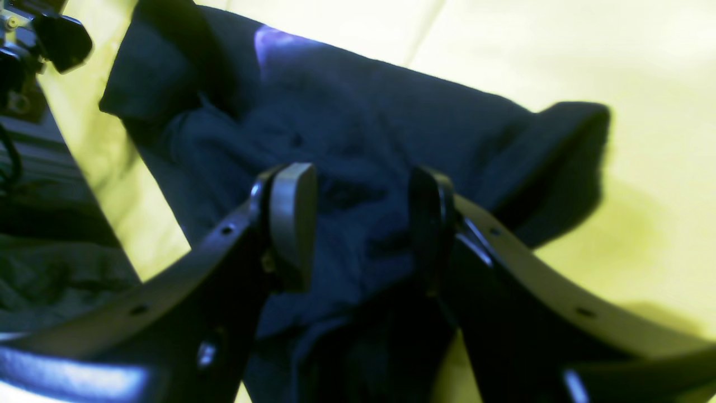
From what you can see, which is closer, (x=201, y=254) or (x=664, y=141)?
(x=201, y=254)

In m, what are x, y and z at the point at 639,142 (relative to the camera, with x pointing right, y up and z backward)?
(0.117, 0.025, -0.126)

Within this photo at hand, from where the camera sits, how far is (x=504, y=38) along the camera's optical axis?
16.1 centimetres

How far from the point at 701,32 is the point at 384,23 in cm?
15.4

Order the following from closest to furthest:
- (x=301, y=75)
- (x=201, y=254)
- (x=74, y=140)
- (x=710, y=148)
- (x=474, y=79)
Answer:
(x=201, y=254) → (x=710, y=148) → (x=474, y=79) → (x=301, y=75) → (x=74, y=140)

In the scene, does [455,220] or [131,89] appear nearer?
[455,220]

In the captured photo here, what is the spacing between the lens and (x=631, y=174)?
12.6 centimetres

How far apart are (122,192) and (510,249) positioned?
1.389ft

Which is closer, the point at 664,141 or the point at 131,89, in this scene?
the point at 664,141

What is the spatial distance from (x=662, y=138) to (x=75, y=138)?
2.083 feet

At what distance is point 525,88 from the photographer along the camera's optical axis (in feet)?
0.498

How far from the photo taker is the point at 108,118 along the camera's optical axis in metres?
0.402

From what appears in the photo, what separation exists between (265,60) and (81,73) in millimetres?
423

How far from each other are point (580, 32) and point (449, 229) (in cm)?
12.9

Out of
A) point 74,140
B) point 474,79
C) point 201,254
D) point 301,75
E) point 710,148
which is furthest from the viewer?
point 74,140

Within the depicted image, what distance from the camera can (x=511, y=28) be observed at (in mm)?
160

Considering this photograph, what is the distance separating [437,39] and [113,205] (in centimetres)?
39.9

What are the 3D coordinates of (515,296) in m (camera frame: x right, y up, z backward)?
(0.033, -0.020, -0.064)

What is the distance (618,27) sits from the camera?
0.136 metres

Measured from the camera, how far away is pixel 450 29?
177mm

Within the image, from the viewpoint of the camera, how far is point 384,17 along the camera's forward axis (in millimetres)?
201

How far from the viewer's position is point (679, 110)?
12.1 centimetres

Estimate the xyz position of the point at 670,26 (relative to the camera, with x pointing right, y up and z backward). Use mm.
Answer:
(131, 74, -126)
